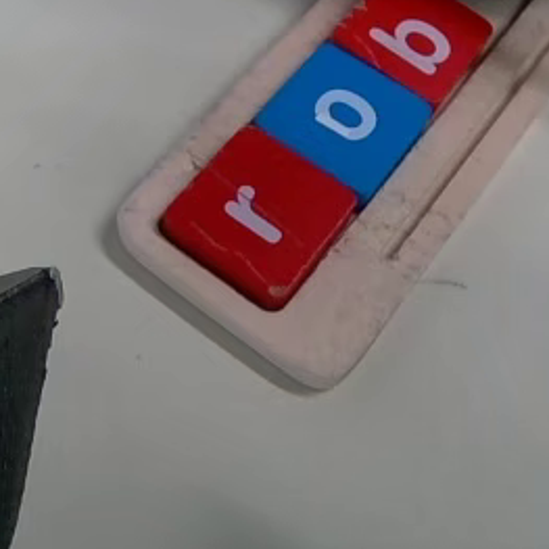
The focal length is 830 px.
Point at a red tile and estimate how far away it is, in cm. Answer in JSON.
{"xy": [259, 216], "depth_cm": 17.5}
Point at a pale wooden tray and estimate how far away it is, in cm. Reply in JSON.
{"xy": [547, 21], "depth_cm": 21.4}
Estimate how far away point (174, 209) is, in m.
0.173
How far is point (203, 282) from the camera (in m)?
0.171
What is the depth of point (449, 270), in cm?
18.1
